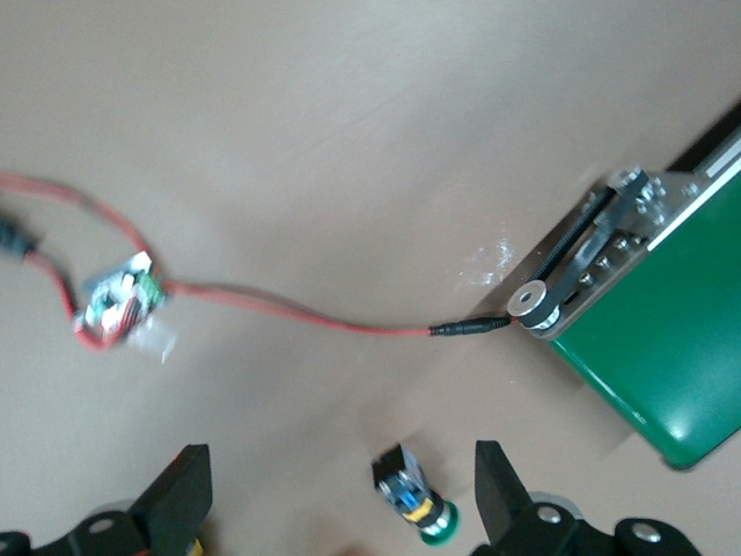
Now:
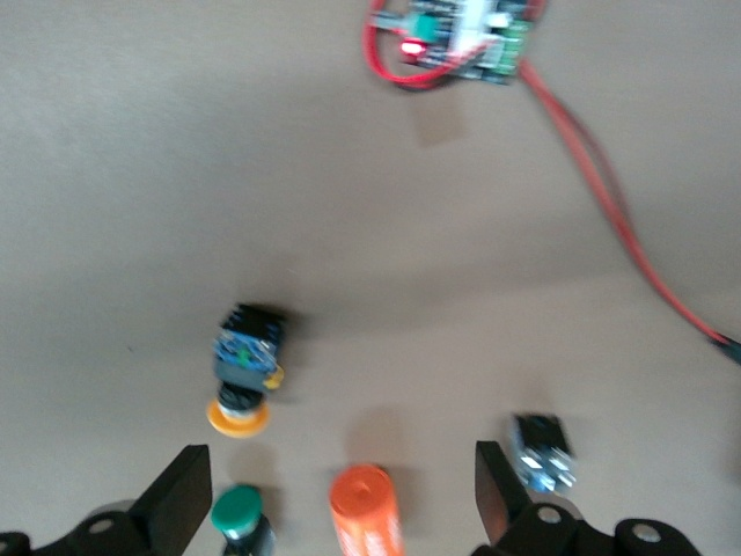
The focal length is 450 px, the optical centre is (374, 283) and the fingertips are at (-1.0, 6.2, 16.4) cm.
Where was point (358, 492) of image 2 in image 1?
out of view
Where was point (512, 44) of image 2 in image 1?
[146, 284]
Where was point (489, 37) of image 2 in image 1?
[133, 289]
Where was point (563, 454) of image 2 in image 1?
[401, 472]
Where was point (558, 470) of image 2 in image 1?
[408, 485]
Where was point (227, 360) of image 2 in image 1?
out of view
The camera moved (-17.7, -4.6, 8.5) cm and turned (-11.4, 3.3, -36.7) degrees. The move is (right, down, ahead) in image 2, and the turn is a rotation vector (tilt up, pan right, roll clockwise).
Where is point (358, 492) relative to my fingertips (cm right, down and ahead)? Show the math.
Same point in image 1: out of view, so can't triangulate
Depth ≈ 31.5 cm
Right of the camera ≈ -1.1 cm
Down from the camera ≈ 14.8 cm
From the fingertips = (right, down, depth) - fingertips = (-1.1, 14.8, 31.5) - (-1.0, 6.2, 16.4) = (-0.1, 8.6, 15.1) cm
If I closed now, would that point be between the fingertips? no
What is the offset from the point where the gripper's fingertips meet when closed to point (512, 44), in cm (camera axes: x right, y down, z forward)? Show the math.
Same point in image 1: (146, 284)
Lens distortion: small
Without the rotation = (146, 284) rotated by (11.4, -3.3, 36.7) degrees = (179, 40)
Shift in x = 179 - 512 = -333 px
Pixels from centre = 179 - 374 = -195 px
Depth = (focal length * move right - pixels from centre * move ahead) / shift = (450 * (-17.7) - (-195) * 8.5) / (-333) = (-7965 - (-1657.5)) / (-333) = -6307.5 / (-333) = 18.9 cm
Right of the camera = (x - centre x) * depth / focal length = (512 - 374) * 18.9 / 450 = 5.8 cm
Down from the camera = (y - centre y) * depth / focal length = (44 - 283) * 18.9 / 450 = -10.0 cm
From the fingertips = (right, down, depth) - fingertips = (5.8, -10.0, 18.9) - (-1.0, 6.2, 16.4) = (6.8, -16.2, 2.5) cm
If I closed now, would that point be between the fingertips? no
